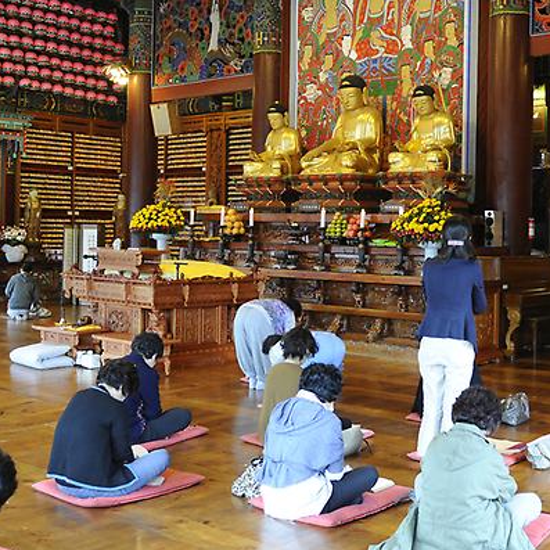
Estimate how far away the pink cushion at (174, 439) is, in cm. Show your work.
Endpoints: (146, 449), (207, 427)
Physical size ≈ 34.6 cm
Size in pixels = √((207 − 146)² + (449 − 427)²) = 65 px
Focal length ≈ 900 px
Depth = focal length × physical size / size in pixels = 900 × 34.6 / 65 = 479.1 cm
